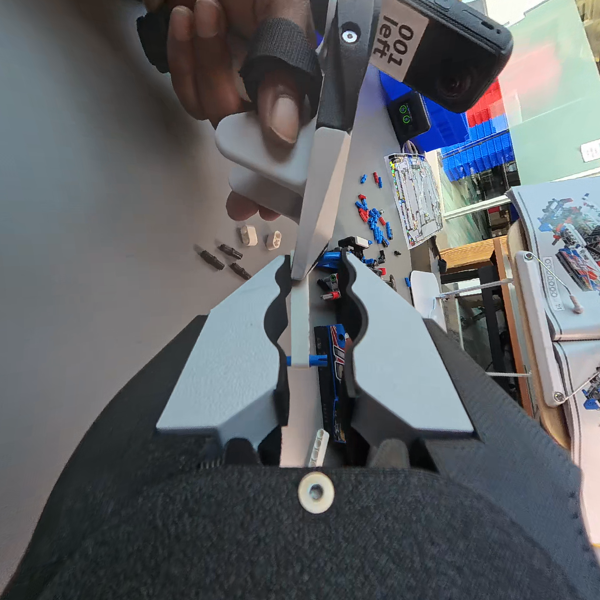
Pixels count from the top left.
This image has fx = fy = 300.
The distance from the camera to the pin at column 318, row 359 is 13.5 centimeters.
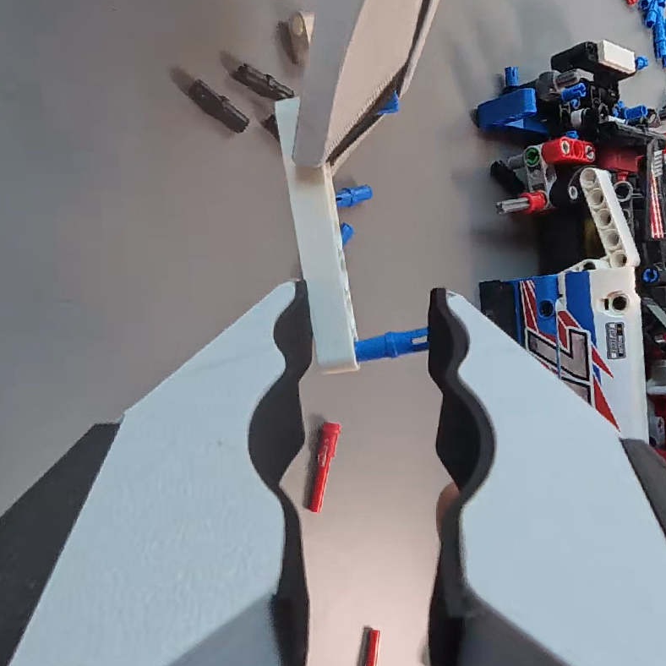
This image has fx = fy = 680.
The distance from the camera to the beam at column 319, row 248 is 13.6 centimeters.
